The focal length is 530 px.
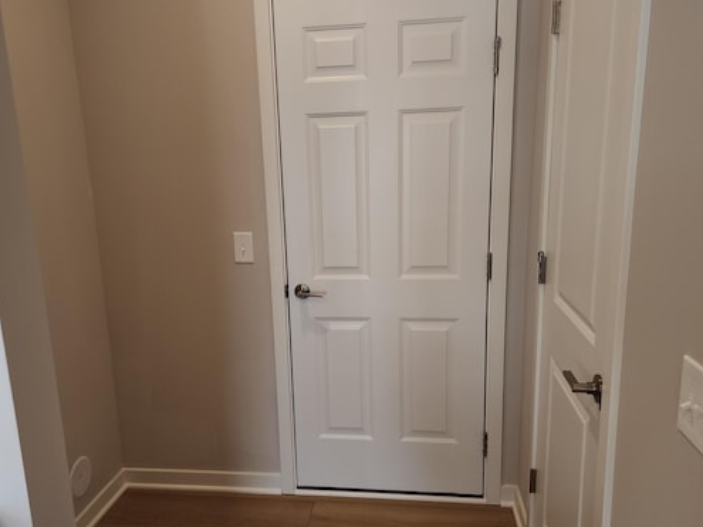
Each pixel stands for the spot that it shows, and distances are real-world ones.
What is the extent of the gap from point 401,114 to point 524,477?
1515 millimetres

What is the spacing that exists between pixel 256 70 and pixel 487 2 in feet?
2.93

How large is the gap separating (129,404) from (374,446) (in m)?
1.15

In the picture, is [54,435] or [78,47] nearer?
[54,435]

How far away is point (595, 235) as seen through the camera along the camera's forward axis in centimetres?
128

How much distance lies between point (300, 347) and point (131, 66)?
4.42 feet

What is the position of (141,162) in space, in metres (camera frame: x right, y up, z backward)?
(-0.89, 0.42, -2.23)

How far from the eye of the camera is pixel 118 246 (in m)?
2.30

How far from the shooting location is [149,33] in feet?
6.98

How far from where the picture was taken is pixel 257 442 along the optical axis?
239 centimetres

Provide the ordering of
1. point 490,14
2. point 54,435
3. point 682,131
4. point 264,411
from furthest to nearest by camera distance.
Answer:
point 264,411 > point 490,14 > point 54,435 > point 682,131

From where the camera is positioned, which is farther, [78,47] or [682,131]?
[78,47]

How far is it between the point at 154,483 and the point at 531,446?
174 centimetres

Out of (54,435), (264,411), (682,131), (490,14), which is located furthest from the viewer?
(264,411)

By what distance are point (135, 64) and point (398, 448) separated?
1952 mm

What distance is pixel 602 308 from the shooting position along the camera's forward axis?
120 cm

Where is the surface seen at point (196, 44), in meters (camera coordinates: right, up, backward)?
(-0.61, 0.86, -2.11)

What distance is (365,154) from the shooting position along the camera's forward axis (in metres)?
2.11

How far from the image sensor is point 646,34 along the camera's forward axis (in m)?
0.99

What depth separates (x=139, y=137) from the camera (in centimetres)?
221

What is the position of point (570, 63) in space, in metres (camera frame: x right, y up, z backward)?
(0.61, 0.56, -1.53)

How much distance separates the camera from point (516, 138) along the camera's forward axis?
2.04 meters
